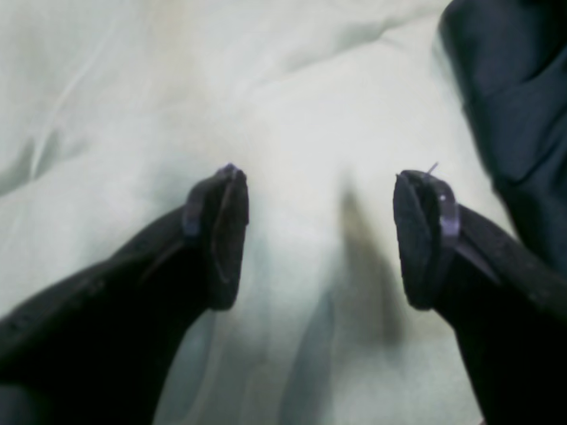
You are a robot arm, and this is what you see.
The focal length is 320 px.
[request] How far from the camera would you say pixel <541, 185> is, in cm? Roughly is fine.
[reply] roughly 17cm
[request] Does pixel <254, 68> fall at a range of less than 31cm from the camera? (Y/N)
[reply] Y
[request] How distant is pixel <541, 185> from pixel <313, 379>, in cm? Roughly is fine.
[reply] roughly 16cm
